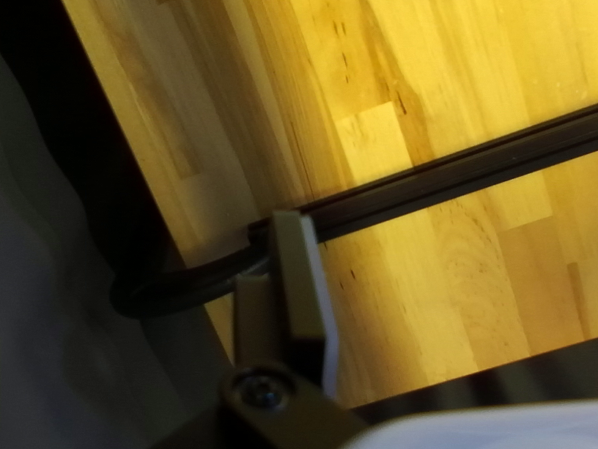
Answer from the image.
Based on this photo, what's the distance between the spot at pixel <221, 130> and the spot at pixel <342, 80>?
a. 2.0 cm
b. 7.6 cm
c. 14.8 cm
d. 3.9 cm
b
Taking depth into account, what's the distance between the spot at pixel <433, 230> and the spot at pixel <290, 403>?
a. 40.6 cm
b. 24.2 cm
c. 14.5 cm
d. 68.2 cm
a
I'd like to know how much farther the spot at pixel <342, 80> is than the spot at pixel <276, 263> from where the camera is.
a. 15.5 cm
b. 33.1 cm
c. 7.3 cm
b
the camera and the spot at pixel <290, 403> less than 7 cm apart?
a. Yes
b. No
b
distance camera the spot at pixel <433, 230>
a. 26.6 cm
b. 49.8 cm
b
